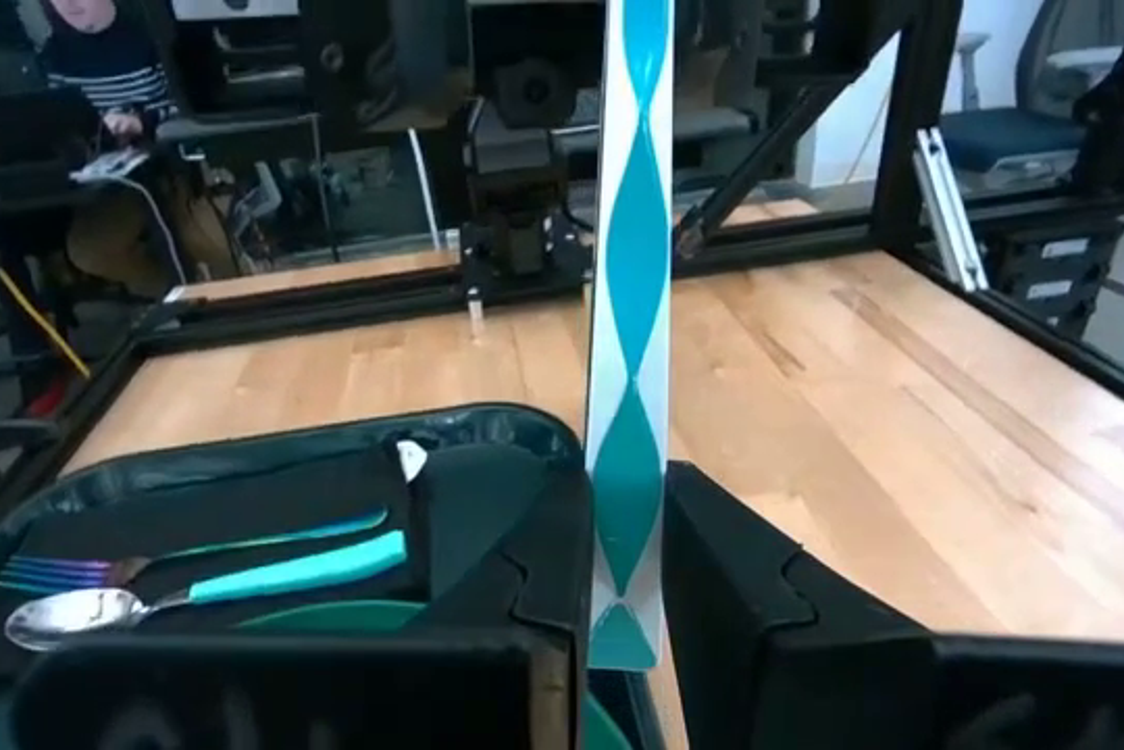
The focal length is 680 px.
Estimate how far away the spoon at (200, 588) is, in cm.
33.8
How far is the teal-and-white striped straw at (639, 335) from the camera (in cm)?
10.3
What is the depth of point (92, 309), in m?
2.669
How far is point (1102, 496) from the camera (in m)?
0.361
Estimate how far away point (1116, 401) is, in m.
0.430
